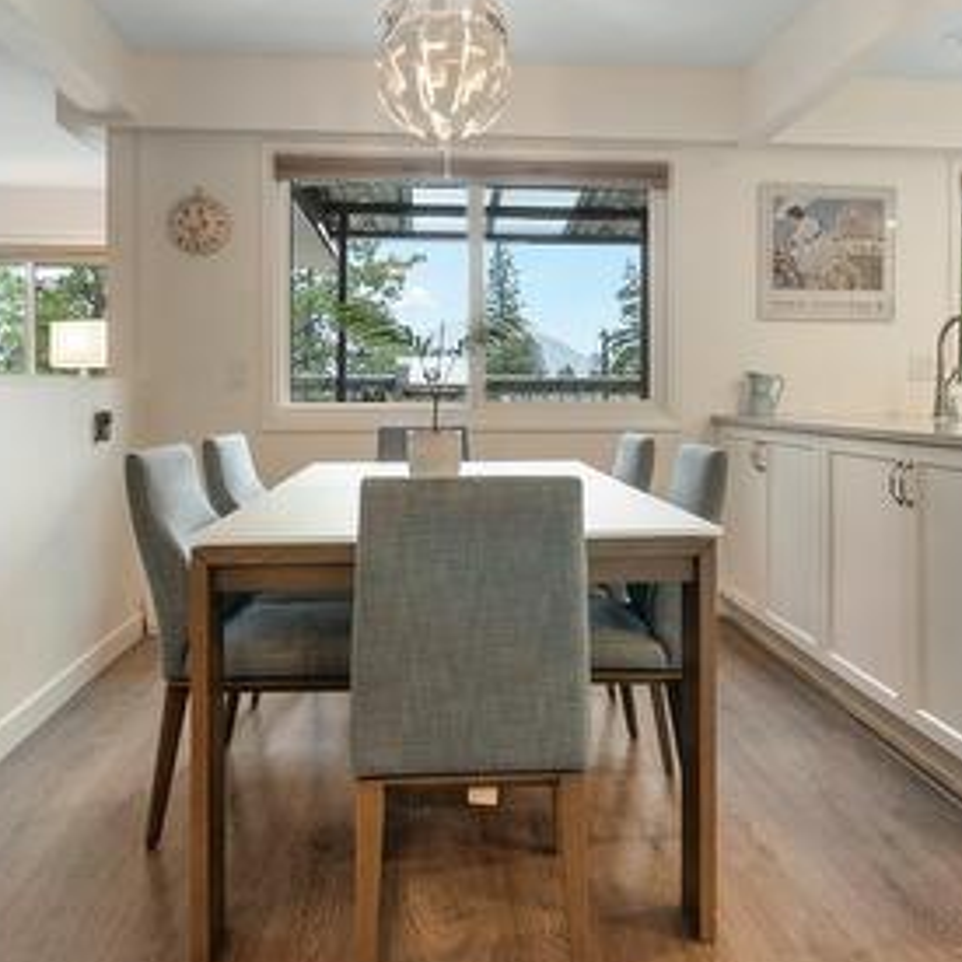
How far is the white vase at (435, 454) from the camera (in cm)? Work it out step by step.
Edges: (407, 451), (463, 451)
Actual span ≈ 13.7 cm
Span in pixels = 463 - 407 = 56 px
Focal length ≈ 950 px
Depth = focal length * actual span / span in pixels = 950 * 13.7 / 56 = 232.4 cm
